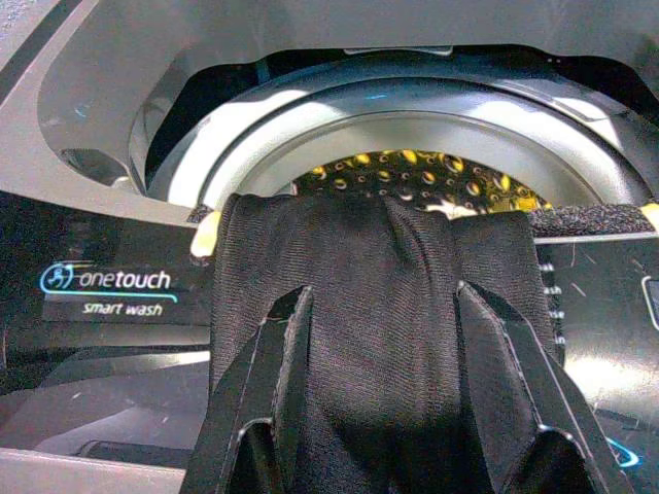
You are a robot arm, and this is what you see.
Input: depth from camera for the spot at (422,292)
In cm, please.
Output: 11.4
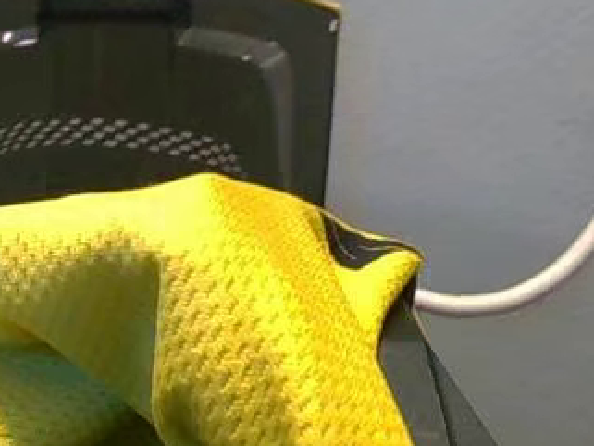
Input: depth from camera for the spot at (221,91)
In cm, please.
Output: 65.2
